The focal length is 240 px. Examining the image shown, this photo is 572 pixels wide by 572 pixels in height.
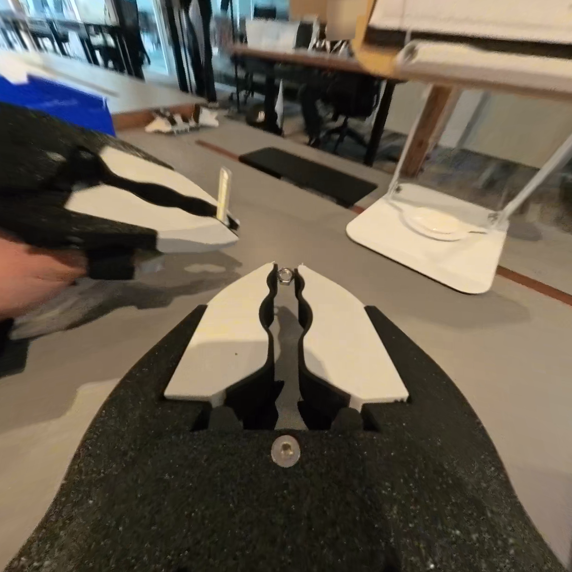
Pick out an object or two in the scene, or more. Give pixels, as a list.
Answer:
- small silver hex nut (283, 276)

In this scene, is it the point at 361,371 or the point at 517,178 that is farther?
the point at 517,178

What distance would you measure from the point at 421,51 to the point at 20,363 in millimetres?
410

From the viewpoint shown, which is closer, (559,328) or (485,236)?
(559,328)

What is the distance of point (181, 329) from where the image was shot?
3.28 inches

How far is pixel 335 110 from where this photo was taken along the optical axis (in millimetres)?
2299

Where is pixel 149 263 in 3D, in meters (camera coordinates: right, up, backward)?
(-0.093, 0.015, -0.165)

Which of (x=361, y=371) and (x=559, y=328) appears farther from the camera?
(x=559, y=328)

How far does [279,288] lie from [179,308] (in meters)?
0.09

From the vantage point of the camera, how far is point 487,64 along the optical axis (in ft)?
0.66

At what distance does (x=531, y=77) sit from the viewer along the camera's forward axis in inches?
7.63

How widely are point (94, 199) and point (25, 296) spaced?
0.08 meters

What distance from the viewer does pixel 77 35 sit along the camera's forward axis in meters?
3.24

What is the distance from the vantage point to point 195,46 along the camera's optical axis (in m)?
2.61

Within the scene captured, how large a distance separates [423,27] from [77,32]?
4772 millimetres

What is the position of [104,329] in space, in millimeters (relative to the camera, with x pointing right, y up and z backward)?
(-146, -35, -192)

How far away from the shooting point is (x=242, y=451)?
0.158ft

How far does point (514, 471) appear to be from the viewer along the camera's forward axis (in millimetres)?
144
